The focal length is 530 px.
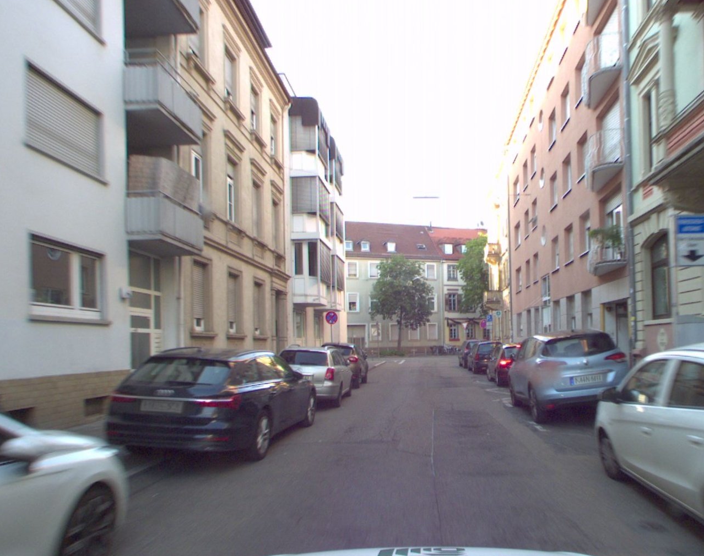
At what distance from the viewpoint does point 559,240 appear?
72.3 feet

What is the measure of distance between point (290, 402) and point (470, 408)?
15.6ft

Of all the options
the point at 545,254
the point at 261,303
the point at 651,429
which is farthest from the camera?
the point at 545,254

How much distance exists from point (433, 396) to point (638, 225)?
7.18 meters

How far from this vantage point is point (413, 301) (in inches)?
2314

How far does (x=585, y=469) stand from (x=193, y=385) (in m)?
4.81

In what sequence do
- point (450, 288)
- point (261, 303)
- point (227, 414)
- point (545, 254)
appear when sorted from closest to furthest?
point (227, 414)
point (261, 303)
point (545, 254)
point (450, 288)

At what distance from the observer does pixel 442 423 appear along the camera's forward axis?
9317 mm

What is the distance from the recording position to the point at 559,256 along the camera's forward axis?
72.1 feet

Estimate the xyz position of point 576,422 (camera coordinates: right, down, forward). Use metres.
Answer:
(4.18, 2.63, 9.27)

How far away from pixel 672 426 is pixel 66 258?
1153 cm

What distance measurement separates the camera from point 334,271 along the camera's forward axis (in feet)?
97.2

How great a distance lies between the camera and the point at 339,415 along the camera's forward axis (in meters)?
11.3

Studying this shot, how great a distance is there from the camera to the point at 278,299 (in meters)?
23.4

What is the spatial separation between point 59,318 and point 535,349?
8381 millimetres

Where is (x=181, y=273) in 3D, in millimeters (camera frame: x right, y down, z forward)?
(-4125, -39, 13915)

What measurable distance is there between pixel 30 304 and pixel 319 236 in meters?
16.7

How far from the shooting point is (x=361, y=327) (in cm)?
6558

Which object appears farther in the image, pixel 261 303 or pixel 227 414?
pixel 261 303

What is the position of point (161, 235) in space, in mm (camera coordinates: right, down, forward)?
(-3871, -815, 11830)

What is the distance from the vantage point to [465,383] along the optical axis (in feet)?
60.1

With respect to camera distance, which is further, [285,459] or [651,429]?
[285,459]

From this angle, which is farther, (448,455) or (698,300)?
(698,300)
